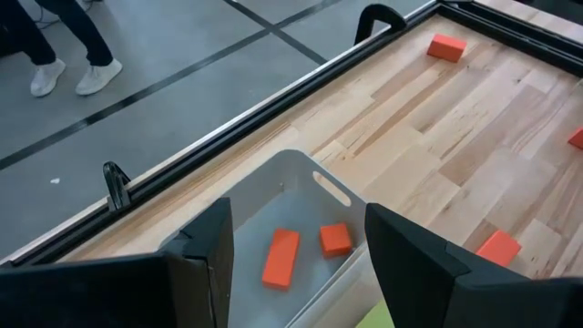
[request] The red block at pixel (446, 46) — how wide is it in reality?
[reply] 0.060 m
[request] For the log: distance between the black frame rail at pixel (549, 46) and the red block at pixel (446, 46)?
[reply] 0.210 m
